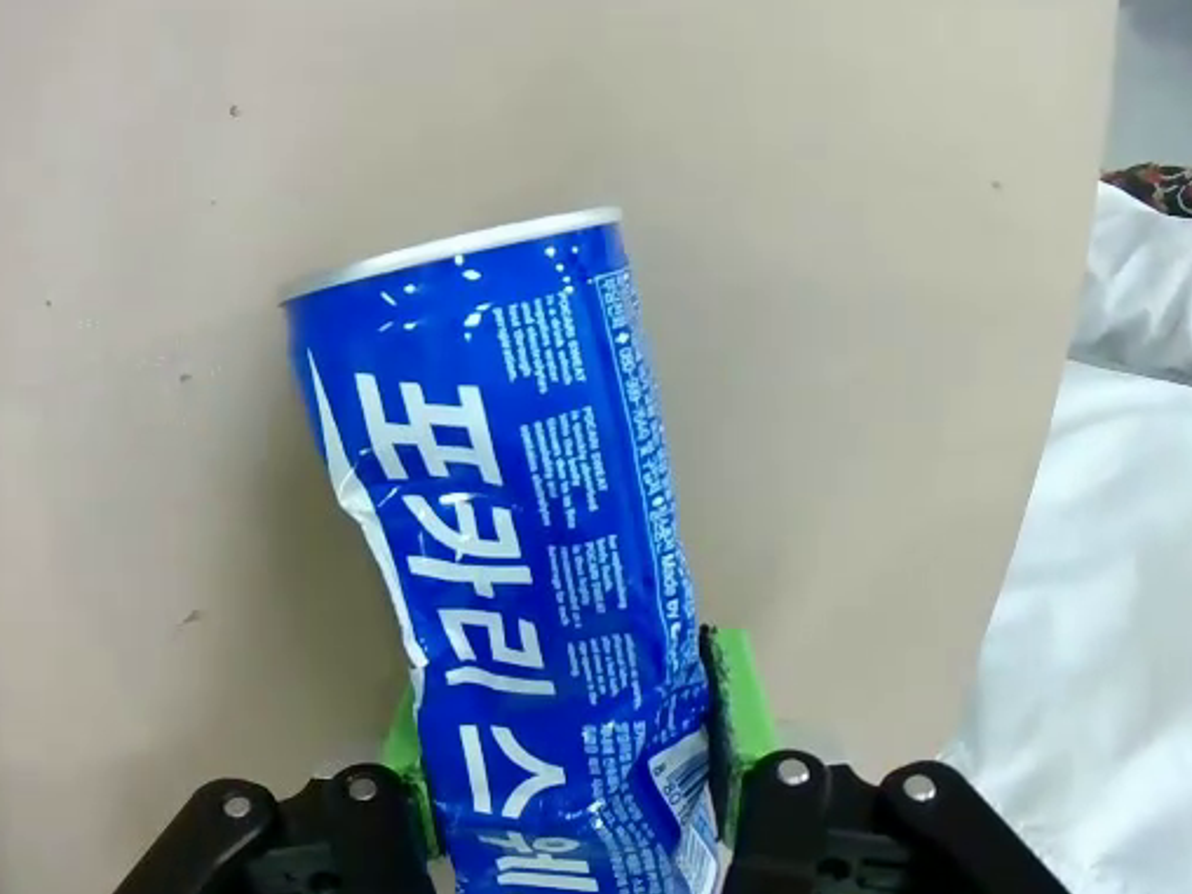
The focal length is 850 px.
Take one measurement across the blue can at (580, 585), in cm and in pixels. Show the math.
Actual size ~ 3.8 cm
Edges: (402, 624), (685, 563)
Size in the image = sqrt((685 - 402)**2 + (624 - 563)**2) = 289 px
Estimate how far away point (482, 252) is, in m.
0.092
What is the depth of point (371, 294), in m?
0.093
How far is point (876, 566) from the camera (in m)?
0.196
